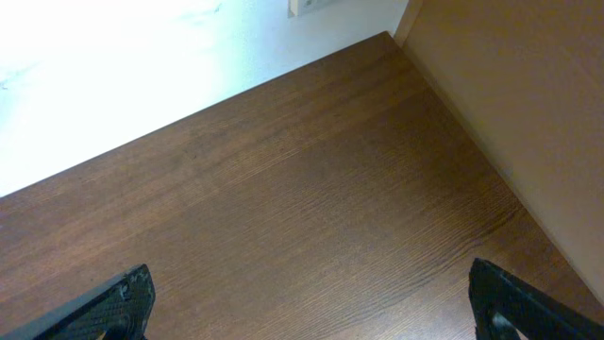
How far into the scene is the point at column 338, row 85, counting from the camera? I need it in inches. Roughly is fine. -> ~22 in
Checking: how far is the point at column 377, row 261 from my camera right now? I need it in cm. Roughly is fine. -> ~46 cm
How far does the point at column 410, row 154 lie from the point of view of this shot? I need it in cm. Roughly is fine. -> ~53 cm
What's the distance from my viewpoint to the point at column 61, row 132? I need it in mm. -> ~402 mm
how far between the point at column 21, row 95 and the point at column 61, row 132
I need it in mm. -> ~83 mm
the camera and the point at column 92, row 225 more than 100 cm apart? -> no
